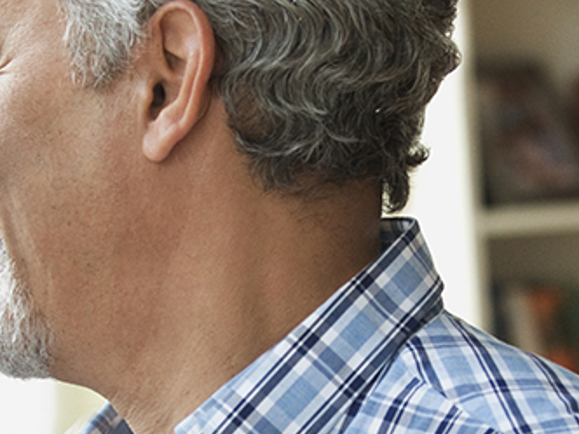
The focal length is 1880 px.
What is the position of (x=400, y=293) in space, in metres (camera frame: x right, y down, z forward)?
(0.08, 0.05, 1.32)

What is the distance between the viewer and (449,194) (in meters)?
3.35

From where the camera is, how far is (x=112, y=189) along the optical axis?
136cm

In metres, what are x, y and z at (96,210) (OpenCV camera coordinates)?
(-0.14, -0.01, 1.36)

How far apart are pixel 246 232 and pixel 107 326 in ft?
0.41

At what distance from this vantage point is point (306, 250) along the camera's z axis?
1366 millimetres

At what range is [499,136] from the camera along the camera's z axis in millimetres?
3383

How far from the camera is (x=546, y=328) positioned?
11.1 ft

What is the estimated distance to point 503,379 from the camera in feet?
4.04

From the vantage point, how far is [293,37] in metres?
1.33

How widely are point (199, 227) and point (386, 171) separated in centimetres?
16

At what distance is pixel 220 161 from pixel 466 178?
6.47 ft

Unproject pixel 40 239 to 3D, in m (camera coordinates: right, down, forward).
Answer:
(-0.18, 0.02, 1.37)

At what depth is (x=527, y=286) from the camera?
136 inches

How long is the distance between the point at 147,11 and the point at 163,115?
8 cm

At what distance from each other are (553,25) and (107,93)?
2.27m

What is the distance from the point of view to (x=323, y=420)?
1262 millimetres
